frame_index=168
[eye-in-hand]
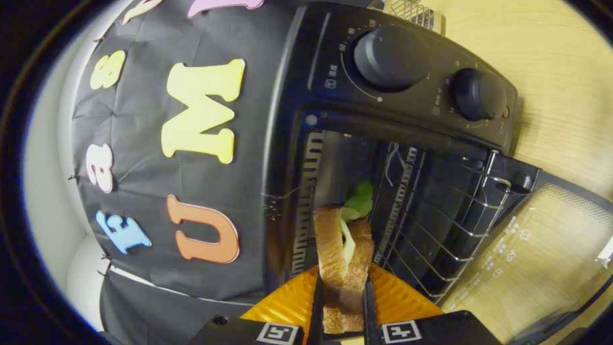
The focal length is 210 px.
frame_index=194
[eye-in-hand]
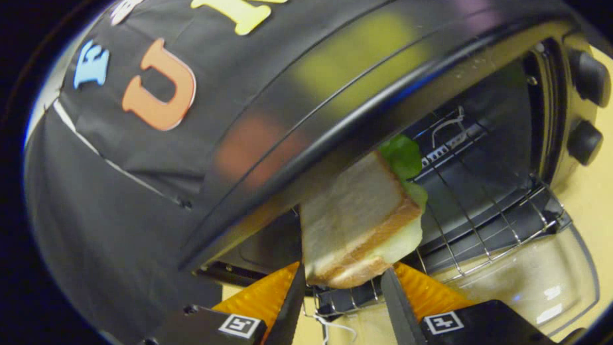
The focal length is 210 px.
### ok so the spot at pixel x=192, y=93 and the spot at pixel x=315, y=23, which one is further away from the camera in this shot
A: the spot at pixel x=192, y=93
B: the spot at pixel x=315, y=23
A

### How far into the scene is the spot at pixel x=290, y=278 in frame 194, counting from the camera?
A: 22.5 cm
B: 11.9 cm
B

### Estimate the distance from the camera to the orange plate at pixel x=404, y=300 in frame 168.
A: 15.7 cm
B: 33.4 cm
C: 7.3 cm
C

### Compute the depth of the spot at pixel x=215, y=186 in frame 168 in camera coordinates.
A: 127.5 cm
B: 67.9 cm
B

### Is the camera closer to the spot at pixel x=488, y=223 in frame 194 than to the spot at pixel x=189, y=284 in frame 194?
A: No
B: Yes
B

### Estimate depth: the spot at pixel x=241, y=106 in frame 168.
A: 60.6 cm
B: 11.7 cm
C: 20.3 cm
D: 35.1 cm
A

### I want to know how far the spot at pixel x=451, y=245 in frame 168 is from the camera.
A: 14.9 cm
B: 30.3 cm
A

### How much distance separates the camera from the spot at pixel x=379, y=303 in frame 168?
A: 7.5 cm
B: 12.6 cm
A

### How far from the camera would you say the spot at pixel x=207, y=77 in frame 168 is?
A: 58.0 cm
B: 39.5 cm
A

